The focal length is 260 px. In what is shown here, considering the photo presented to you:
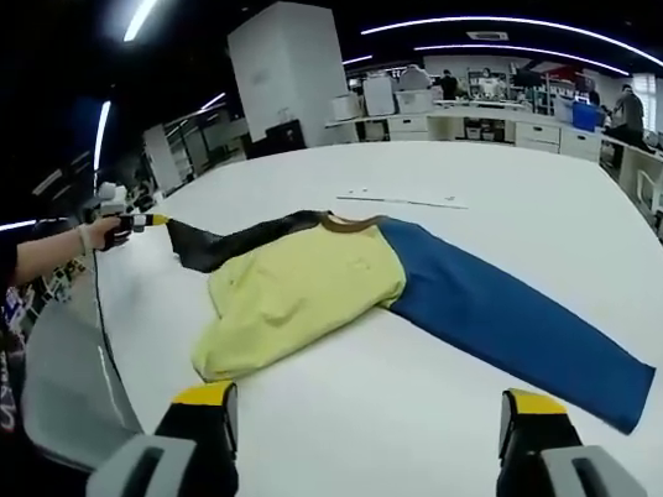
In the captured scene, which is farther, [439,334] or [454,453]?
[439,334]

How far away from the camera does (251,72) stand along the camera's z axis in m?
2.586

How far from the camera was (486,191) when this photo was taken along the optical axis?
47.1cm

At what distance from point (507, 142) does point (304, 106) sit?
333.5 cm

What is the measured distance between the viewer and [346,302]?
0.925ft

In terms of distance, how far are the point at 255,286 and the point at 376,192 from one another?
1.164ft

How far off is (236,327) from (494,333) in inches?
10.20

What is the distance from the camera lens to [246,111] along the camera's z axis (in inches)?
115.68

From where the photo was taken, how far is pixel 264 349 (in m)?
0.250

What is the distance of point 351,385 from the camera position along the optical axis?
0.208 metres

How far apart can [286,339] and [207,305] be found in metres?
0.187

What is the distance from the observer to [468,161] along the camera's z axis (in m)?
0.663

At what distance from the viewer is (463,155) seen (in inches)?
28.36

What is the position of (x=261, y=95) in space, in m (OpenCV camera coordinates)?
(-0.895, -1.851, 2.704)

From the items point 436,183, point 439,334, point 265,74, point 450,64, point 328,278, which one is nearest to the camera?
point 439,334

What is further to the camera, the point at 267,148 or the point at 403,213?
the point at 267,148

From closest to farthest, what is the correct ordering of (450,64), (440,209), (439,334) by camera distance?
1. (439,334)
2. (440,209)
3. (450,64)

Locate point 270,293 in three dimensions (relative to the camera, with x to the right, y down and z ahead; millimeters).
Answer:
(-82, 59, 339)

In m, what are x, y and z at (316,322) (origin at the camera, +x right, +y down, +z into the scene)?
(-0.017, 0.078, 0.270)

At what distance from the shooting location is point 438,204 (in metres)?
0.460

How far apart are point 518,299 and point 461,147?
30.16 inches

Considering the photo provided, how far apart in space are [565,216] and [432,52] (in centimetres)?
650.7

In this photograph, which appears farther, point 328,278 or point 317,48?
point 317,48
